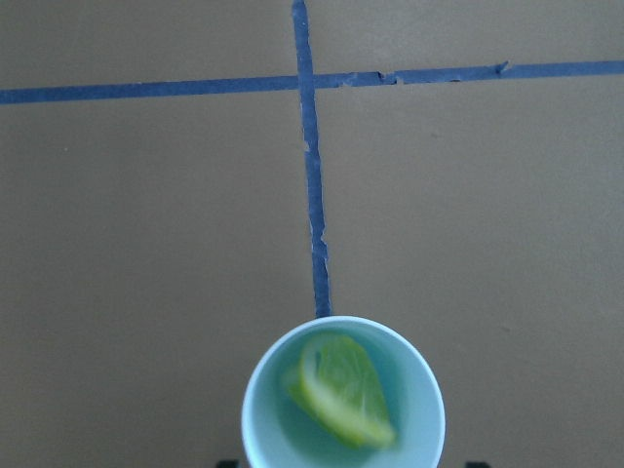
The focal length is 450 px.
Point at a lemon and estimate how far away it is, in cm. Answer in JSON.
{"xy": [334, 385], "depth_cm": 21.8}
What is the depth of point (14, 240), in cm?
26.4
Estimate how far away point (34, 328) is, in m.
0.255
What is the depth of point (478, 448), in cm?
25.1
